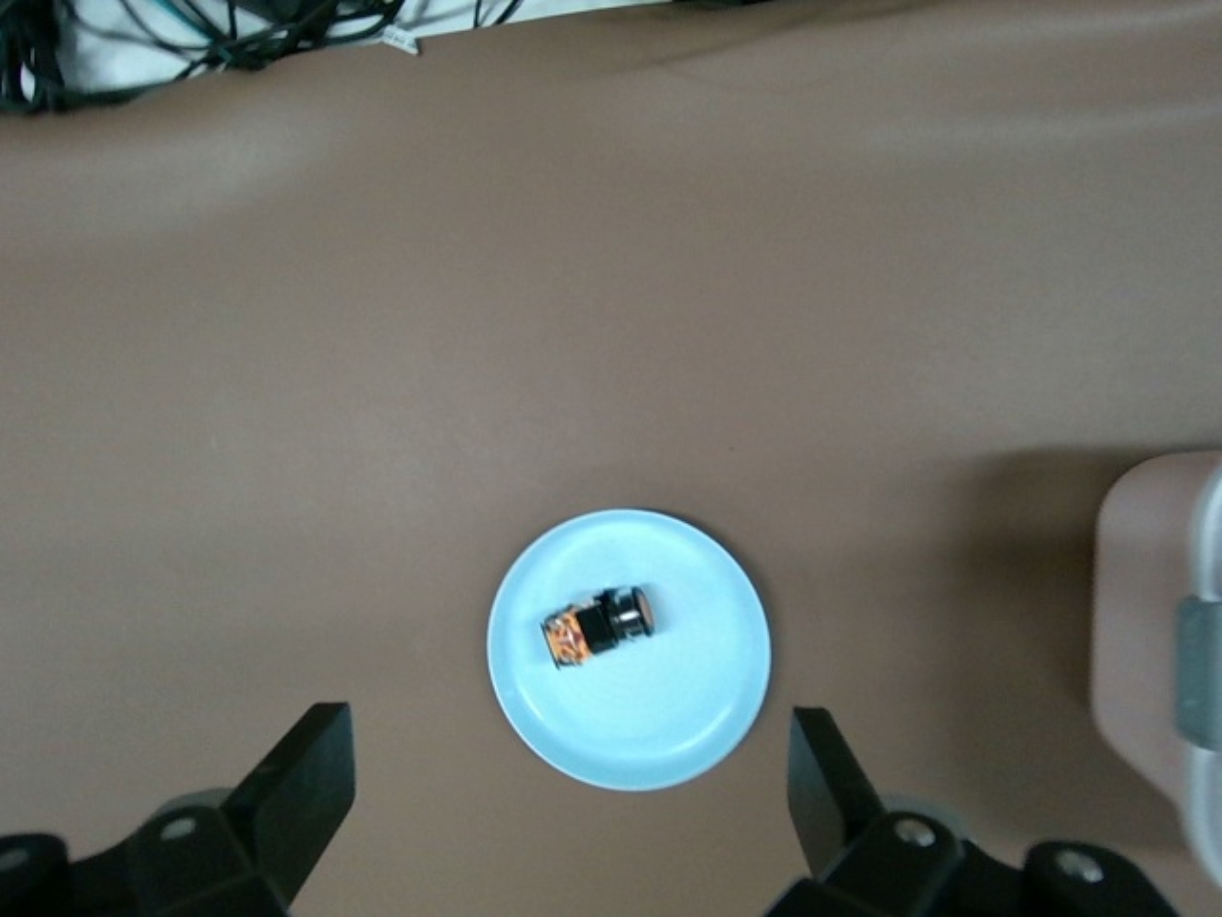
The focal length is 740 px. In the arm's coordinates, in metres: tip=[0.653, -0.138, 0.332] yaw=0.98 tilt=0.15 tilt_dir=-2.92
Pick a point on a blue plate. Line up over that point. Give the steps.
Blue plate: pixel (642, 717)
Where the gripper would land: (655, 566)
Gap right in the image ≈ -0.011 m
Gap up in the image ≈ -0.102 m
Image right, in the arm's axes = (cos(yaw), sin(yaw)) = (cos(0.98), sin(0.98)) = (0.557, 0.830)
Image up, in the arm's axes = (-sin(yaw), cos(yaw)) = (-0.830, 0.557)
Move = gap right × image right + gap up × image up = -0.011 × (0.557, 0.830) + (-0.102) × (-0.830, 0.557) = (0.079, -0.066) m
Goal = tip + move = (0.653, -0.138) + (0.079, -0.066) = (0.732, -0.204) m
Length of the move = √(0.079² + (-0.066)²) = 0.103 m
Lined up to begin with (within 0.02 m)? 0.103 ≥ 0.02, so no
